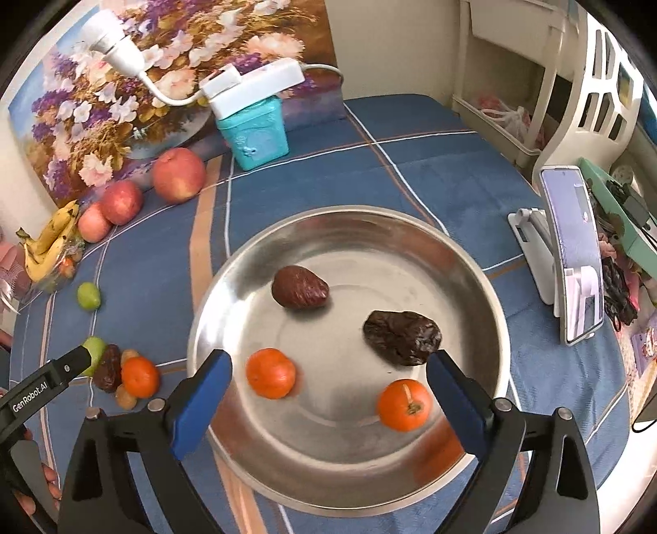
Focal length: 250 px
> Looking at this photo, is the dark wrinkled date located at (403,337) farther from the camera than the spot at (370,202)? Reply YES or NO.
NO.
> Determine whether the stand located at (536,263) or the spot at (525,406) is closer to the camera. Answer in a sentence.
The nearer one is the spot at (525,406).
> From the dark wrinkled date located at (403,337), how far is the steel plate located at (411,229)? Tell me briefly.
Close to 90 mm.
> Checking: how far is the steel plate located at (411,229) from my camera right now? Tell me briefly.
197 mm from the camera.
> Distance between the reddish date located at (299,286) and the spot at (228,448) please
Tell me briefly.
Straight line: 131 mm.
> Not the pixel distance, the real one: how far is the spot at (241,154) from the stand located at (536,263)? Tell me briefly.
Straight line: 368 mm.
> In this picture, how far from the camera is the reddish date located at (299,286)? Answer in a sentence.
It's 188 mm away.
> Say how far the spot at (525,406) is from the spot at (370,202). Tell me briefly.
About 245 mm.
